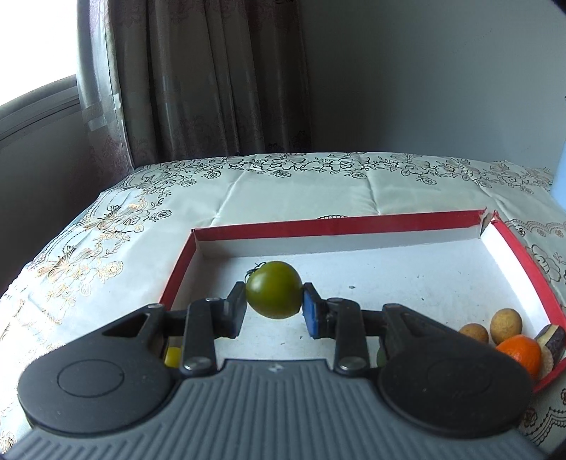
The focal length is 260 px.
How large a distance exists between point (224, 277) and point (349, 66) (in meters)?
1.046

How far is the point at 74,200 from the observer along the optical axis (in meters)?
0.579

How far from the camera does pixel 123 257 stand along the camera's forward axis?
0.883 feet

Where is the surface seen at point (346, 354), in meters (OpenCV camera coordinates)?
(0.020, 0.036, 0.064)

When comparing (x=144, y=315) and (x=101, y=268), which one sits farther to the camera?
(x=101, y=268)

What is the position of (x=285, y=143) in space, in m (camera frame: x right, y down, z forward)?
(0.044, -0.347, 1.101)

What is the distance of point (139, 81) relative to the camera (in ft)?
1.615

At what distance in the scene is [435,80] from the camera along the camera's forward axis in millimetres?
749

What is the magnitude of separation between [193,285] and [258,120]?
28.97 inches

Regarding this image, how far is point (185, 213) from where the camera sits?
1.118 ft

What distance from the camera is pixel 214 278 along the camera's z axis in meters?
0.229

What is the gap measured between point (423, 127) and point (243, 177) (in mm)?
846

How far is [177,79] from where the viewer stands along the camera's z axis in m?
0.543

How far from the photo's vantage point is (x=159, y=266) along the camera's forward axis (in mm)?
254

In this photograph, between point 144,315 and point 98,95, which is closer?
point 144,315

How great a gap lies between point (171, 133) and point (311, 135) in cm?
76.3

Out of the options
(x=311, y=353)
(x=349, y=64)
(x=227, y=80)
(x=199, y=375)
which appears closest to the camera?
(x=199, y=375)

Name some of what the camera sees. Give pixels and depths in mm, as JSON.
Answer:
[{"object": "green tomato", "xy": [274, 289], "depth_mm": 135}]
